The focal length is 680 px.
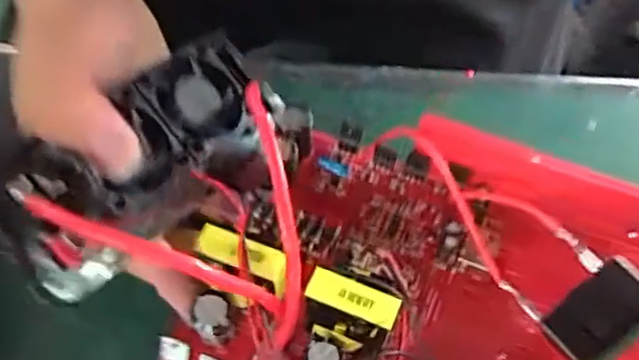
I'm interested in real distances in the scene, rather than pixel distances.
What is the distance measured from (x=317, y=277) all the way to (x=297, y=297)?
0.035 ft

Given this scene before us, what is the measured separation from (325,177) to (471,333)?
9.3 cm

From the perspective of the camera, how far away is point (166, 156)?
0.865 feet

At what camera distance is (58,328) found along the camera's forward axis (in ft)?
0.933

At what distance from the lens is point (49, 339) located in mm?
283

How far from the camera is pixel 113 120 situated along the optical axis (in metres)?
0.238

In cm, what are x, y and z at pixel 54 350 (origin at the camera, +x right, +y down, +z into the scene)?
(-11.4, 7.3, 28.2)

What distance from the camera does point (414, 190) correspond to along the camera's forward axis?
301 millimetres

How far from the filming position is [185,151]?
269 mm

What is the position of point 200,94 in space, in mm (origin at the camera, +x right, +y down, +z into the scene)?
(-49, -34, 283)

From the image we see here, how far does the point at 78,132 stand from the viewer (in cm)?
23.7

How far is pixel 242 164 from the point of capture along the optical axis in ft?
1.007

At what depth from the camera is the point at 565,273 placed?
303 millimetres

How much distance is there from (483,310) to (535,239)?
5.7 cm

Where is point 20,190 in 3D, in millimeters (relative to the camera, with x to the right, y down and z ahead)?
(-104, 4, 234)

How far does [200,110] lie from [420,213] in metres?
0.104
